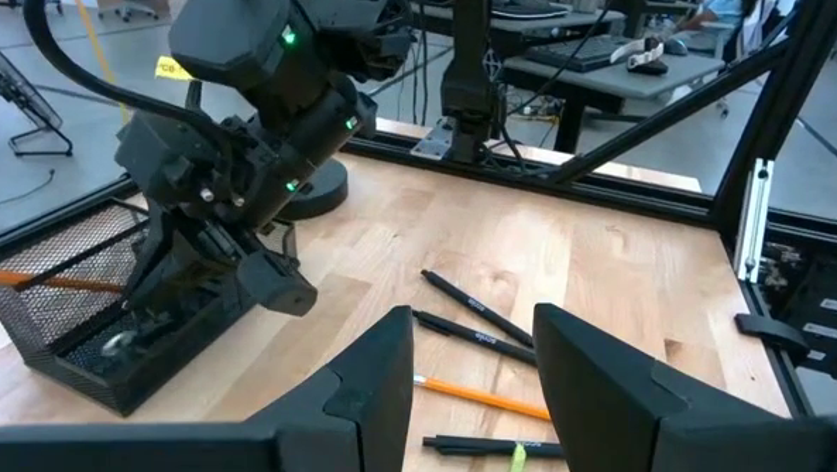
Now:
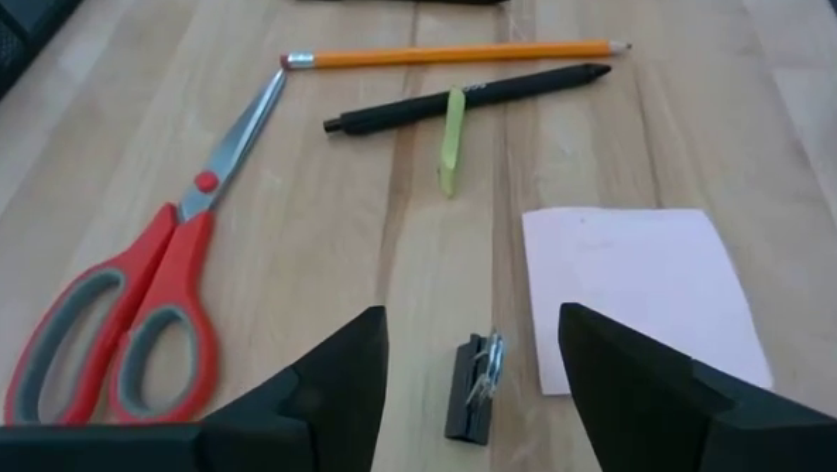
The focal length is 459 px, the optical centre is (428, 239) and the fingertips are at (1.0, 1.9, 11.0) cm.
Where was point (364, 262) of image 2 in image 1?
out of view
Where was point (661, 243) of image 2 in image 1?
out of view
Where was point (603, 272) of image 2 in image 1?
out of view
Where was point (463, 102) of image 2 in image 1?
[524, 459]
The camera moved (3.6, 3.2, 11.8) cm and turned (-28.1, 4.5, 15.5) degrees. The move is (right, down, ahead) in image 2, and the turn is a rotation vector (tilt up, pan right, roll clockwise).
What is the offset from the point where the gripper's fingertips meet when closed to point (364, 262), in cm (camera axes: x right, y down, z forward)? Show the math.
Match in image 1: out of view, so can't triangulate
Depth ≈ 19.4 cm
Right of the camera = (x - centre x) × depth / focal length = (364 - 428) × 19.4 / 459 = -2.7 cm
Down from the camera = (y - centre y) × depth / focal length = (262 - 239) × 19.4 / 459 = 1.0 cm
Offset = (right, down, depth) - fingertips = (-2.7, 1.0, 19.4) - (1.0, 1.9, 11.0) = (-3.7, -0.9, 8.4) cm
If I closed now, would that point be between the fingertips? no
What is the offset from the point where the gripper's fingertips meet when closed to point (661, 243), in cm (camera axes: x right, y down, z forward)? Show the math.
Match in image 1: out of view, so can't triangulate
Depth ≈ 18.1 cm
Right of the camera = (x - centre x) × depth / focal length = (661 - 428) × 18.1 / 459 = 9.2 cm
Down from the camera = (y - centre y) × depth / focal length = (243 - 239) × 18.1 / 459 = 0.2 cm
Offset = (right, down, depth) - fingertips = (9.2, 0.2, 18.1) - (1.0, 1.9, 11.0) = (8.2, -1.7, 7.1) cm
If I closed now, would that point be between the fingertips? no
